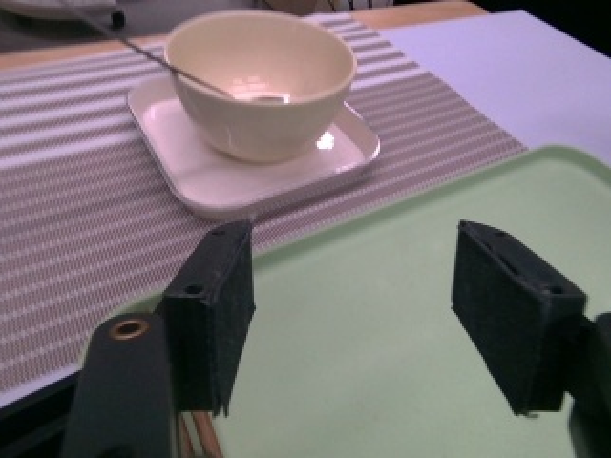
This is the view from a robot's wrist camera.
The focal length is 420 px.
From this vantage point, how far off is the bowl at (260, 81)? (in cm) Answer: 31.8
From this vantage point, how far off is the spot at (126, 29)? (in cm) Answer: 160.6
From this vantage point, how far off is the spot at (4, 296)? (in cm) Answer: 20.9
